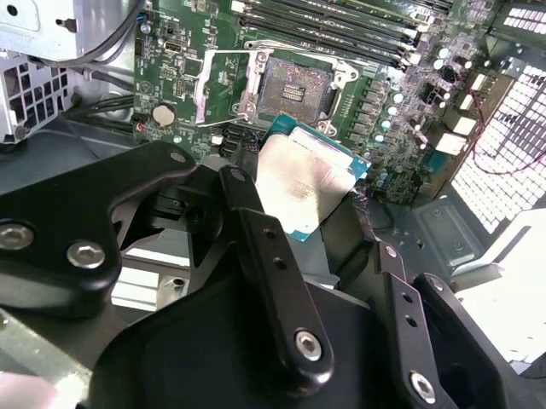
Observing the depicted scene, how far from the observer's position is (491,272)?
0.241 metres

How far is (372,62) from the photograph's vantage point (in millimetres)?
291

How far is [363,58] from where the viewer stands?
0.289m

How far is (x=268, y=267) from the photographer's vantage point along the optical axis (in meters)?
0.075

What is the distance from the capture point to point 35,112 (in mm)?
276

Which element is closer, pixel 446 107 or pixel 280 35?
pixel 280 35

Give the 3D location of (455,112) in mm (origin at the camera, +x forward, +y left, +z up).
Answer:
(301, -165, 82)

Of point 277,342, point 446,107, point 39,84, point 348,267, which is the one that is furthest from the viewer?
point 446,107

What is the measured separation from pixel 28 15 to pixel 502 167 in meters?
0.343

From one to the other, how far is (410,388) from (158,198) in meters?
0.080

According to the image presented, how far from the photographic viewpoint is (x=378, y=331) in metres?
0.081

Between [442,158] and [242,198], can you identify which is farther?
[442,158]

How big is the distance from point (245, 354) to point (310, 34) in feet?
0.905

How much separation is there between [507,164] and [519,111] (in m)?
0.041

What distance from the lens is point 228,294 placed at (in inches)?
2.89

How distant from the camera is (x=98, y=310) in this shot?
0.208 feet

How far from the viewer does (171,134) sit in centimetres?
33.5

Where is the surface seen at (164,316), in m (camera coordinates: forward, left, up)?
(0.063, 0.020, -0.021)

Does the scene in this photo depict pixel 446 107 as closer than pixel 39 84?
No

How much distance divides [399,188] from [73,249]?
1.151ft

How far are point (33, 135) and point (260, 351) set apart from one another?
34.6 cm

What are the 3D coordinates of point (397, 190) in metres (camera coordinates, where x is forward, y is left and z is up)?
(0.367, -0.137, 0.013)

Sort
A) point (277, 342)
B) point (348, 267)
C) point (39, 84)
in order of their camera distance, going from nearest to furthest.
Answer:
point (277, 342)
point (348, 267)
point (39, 84)
